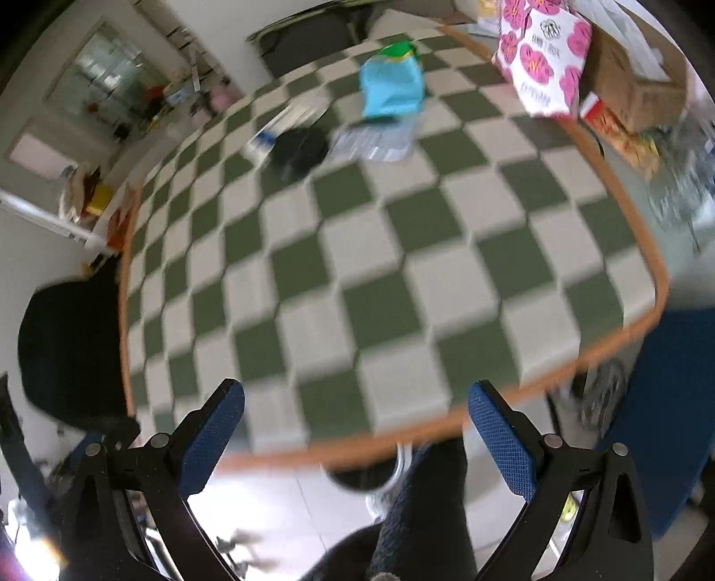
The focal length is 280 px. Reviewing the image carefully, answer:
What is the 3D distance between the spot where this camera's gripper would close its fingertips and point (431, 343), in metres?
0.147

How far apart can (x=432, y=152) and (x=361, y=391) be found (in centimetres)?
29.6

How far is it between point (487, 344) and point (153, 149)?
3.451m

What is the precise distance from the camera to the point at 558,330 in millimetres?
221

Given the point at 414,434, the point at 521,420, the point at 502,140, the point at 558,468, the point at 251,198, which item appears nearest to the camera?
the point at 558,468

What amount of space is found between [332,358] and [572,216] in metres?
0.323

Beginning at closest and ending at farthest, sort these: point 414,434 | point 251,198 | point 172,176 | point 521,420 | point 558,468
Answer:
point 558,468 → point 521,420 → point 414,434 → point 251,198 → point 172,176

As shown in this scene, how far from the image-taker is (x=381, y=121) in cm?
33.4

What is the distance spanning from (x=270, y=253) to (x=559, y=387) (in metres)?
0.588

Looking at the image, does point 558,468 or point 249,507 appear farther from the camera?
point 249,507

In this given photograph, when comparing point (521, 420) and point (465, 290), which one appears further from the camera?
point (465, 290)

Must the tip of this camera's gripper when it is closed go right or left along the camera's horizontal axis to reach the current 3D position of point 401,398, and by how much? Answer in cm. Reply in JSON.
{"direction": "right", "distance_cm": 4.5}

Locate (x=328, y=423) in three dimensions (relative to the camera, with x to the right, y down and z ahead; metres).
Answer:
(-0.027, 0.125, 0.267)

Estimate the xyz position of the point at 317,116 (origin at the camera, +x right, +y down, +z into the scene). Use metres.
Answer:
(-0.061, -0.304, 0.373)

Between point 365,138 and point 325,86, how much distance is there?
0.649 ft

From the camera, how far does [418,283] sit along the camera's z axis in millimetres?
273

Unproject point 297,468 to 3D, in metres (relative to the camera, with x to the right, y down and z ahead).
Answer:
(-0.067, 0.193, 0.277)

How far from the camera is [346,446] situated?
0.858 ft

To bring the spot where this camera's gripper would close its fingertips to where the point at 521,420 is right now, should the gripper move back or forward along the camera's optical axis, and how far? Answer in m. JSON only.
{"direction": "back", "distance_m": 0.051}

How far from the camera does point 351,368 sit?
0.274 meters

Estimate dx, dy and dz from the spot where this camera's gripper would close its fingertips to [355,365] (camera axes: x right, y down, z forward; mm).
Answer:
(0, 26, 144)

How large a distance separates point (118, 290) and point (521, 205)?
1.180m

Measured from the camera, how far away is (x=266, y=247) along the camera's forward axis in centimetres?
33.7

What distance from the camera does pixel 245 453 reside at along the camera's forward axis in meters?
0.287

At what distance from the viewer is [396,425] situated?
0.822 feet

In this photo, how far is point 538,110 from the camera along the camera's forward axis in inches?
10.32
